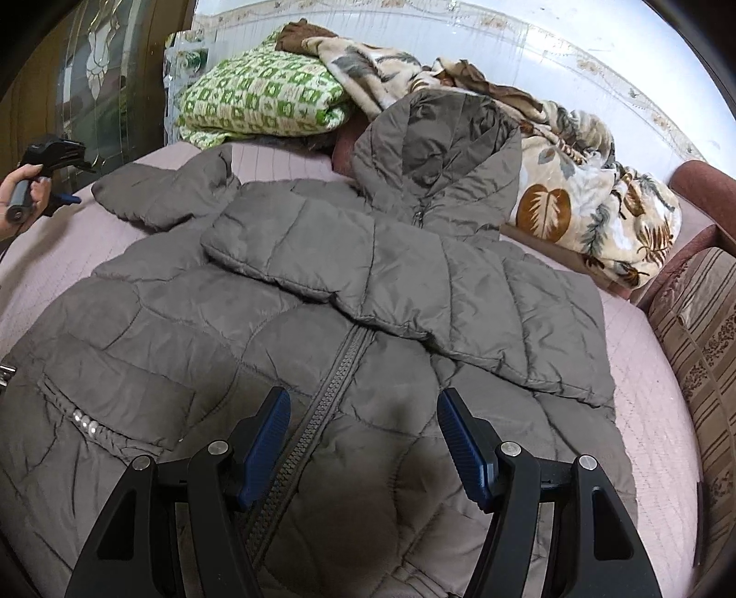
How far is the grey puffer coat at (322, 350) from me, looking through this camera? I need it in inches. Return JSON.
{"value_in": 7.0}
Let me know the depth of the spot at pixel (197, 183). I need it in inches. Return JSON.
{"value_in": 10.3}
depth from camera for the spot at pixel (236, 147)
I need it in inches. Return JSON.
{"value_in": 21.0}
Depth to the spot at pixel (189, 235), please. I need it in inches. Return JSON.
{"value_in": 9.1}
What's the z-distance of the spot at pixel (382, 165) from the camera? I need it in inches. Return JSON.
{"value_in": 15.0}
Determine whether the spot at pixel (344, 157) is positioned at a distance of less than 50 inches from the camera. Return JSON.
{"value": true}
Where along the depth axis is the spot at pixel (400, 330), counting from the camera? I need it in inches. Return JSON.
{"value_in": 7.7}
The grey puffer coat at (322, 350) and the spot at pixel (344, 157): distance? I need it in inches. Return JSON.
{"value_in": 20.6}
